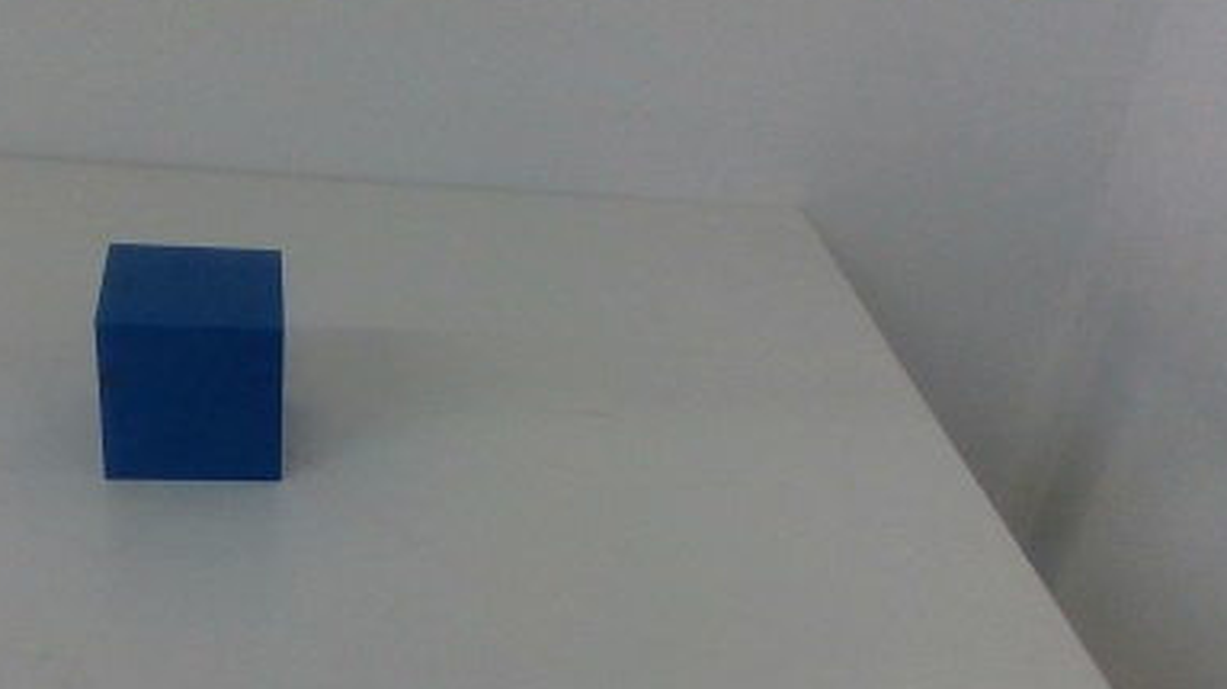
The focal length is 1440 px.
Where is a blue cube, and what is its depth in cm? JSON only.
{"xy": [197, 360], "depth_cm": 40.8}
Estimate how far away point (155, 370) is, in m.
0.409
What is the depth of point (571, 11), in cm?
61.2
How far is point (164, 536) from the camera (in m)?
0.404
